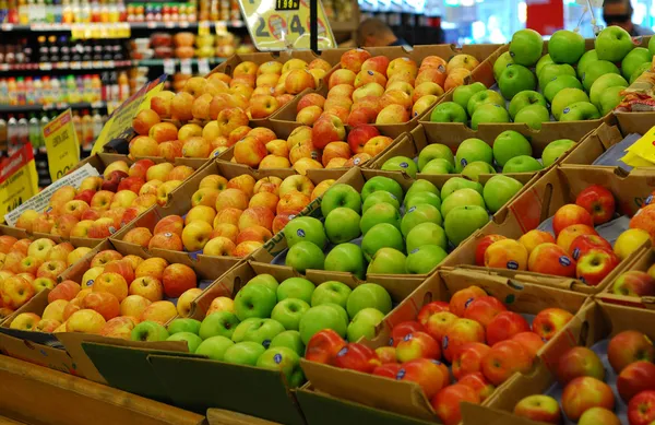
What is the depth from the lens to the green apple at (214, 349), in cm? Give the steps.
Edges: (199, 344), (233, 344)
Real size parallel to the image plane ~ 8.2 cm
Size in the image = 233 - 199 = 34 px
Focal length ~ 850 px
Distance from the camera = focal length * real size / size in the image = 850 * 8.2 / 34 = 205.0 cm
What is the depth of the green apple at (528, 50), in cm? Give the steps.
Edges: (525, 28), (525, 66)
Real size parallel to the image plane ~ 13.2 cm
Size in the image = 66 - 28 = 38 px
Distance from the camera = focal length * real size / size in the image = 850 * 13.2 / 38 = 295.3 cm
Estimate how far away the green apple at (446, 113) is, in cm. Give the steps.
Edges: (430, 114), (467, 116)
Real size parallel to the image plane ~ 12.6 cm
Size in the image = sqrt((467 - 430)**2 + (116 - 114)**2) = 37 px
Distance from the camera = focal length * real size / size in the image = 850 * 12.6 / 37 = 289.5 cm
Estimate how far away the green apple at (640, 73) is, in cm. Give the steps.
Edges: (629, 79), (652, 66)
Real size parallel to the image plane ~ 8.0 cm
Size in the image = sqrt((652 - 629)**2 + (79 - 66)**2) = 26 px
Distance from the camera = focal length * real size / size in the image = 850 * 8.0 / 26 = 261.5 cm
